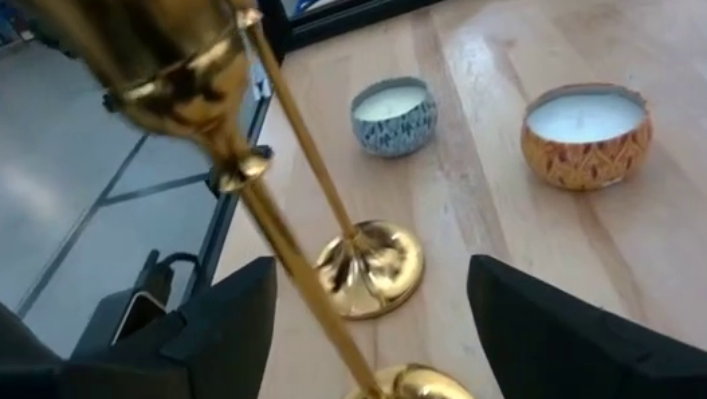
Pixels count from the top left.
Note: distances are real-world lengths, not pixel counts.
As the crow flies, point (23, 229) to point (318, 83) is 254.2 centimetres.
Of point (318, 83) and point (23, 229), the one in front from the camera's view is point (318, 83).
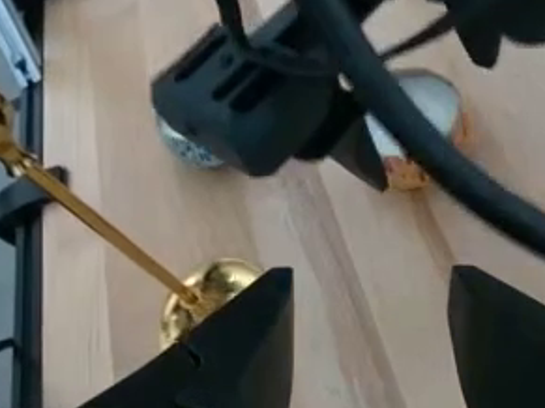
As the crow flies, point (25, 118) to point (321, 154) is 36.0 centimetres.
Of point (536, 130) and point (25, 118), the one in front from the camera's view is point (536, 130).
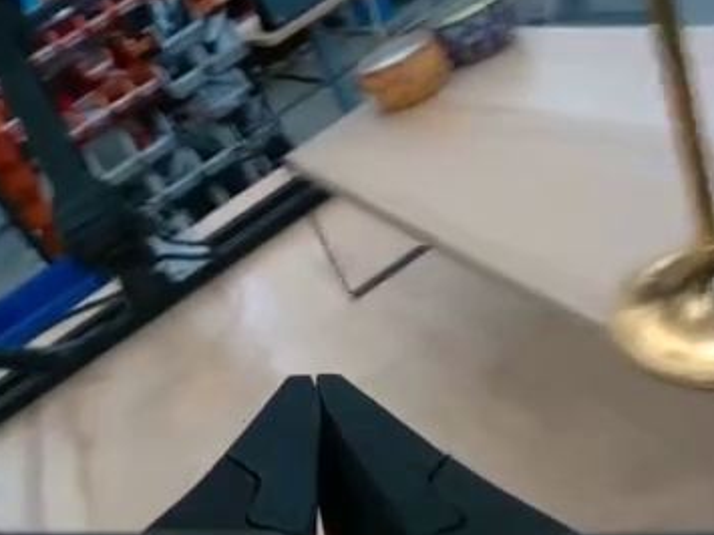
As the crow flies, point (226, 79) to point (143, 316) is 170.2 centimetres.
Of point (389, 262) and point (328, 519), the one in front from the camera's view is point (328, 519).
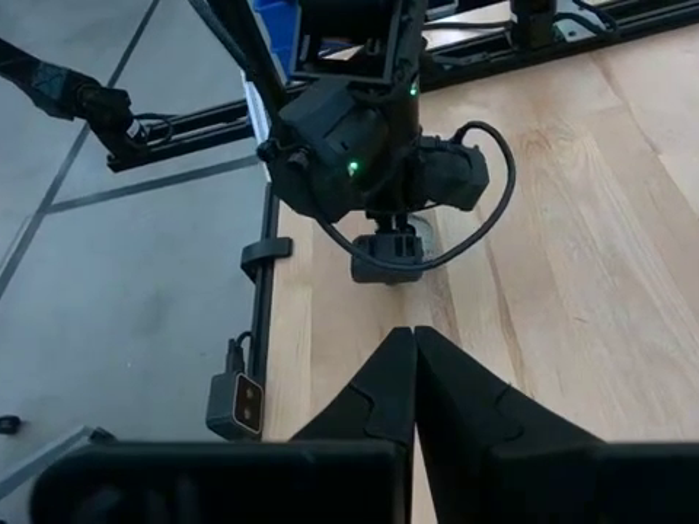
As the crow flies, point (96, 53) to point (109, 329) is 243.4 centimetres.
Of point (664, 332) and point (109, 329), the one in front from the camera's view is point (664, 332).
